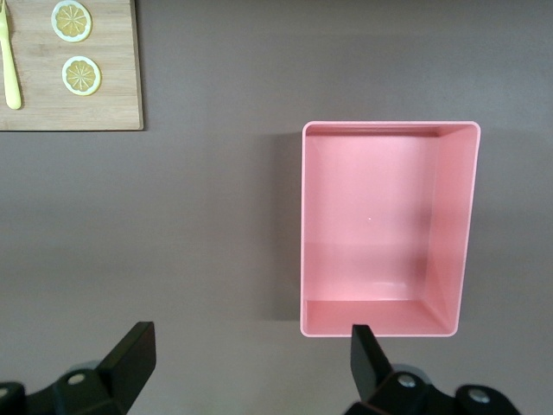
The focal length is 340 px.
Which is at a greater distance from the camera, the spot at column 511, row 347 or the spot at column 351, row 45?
The spot at column 511, row 347.
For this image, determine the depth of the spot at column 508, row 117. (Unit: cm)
53.5 cm.
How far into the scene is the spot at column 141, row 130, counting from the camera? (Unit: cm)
54.7 cm.
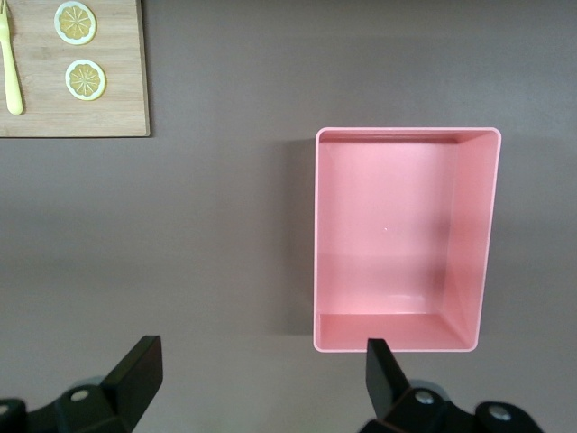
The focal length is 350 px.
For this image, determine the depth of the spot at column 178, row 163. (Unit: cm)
55.5 cm.
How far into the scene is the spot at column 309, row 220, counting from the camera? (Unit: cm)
57.2 cm.
